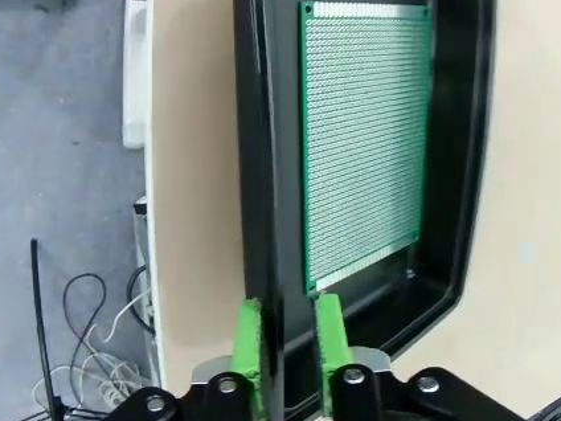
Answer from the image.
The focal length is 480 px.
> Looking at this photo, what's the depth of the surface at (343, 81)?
168 millimetres
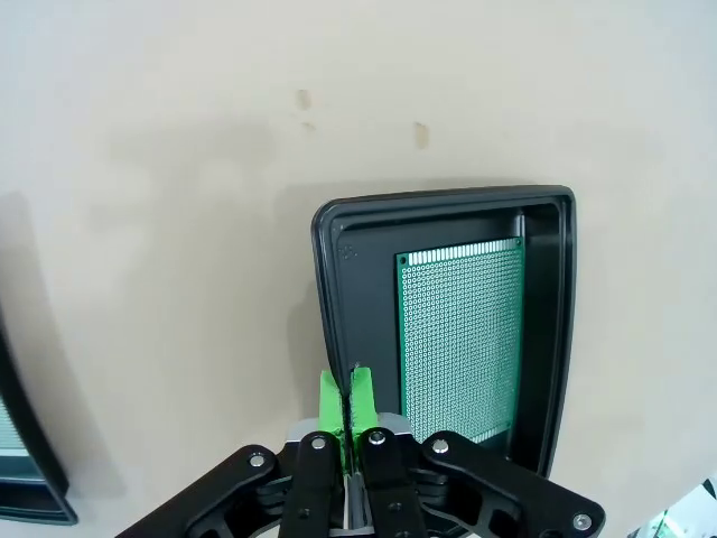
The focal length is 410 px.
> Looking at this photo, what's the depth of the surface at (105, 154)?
159 millimetres
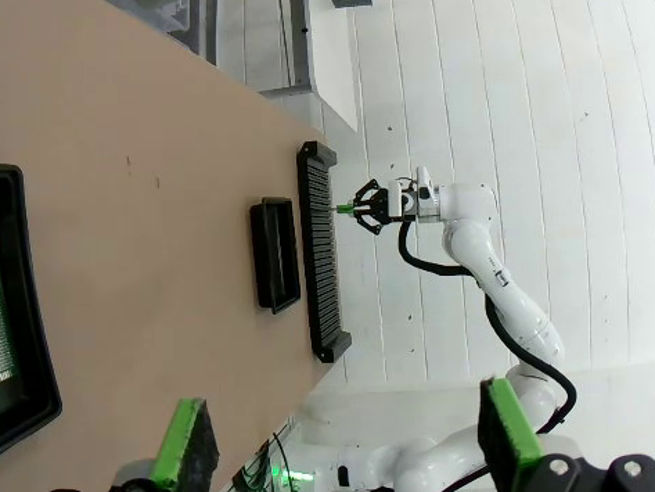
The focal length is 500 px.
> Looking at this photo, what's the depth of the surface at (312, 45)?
1286 millimetres
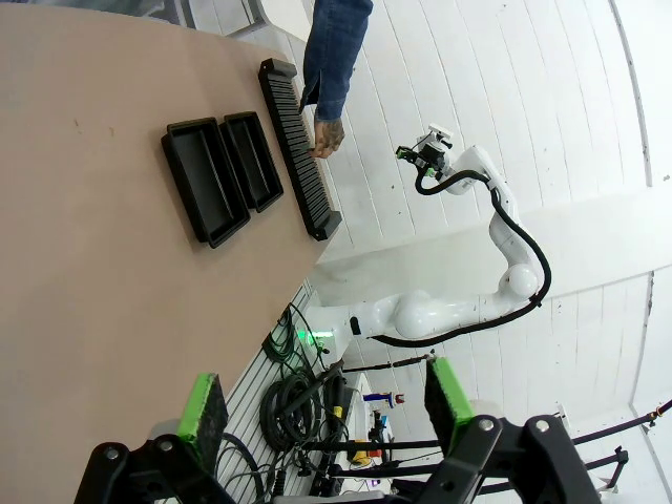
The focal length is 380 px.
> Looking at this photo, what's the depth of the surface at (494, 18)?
1618 millimetres
